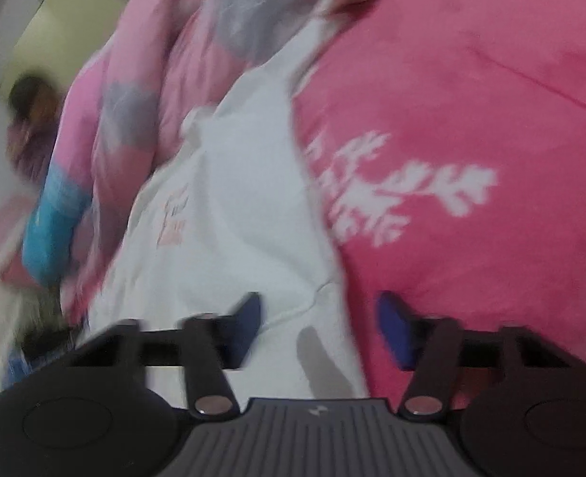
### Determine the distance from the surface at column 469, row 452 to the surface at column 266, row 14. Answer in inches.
About 23.3 inches

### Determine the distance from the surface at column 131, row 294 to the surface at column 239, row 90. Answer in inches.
About 12.9 inches

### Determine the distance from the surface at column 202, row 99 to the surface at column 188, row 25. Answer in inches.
About 9.2 inches

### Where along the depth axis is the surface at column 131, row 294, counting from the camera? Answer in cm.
About 47.6 centimeters

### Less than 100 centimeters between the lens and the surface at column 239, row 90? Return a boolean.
True

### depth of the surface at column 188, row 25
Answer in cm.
About 66.8 centimeters

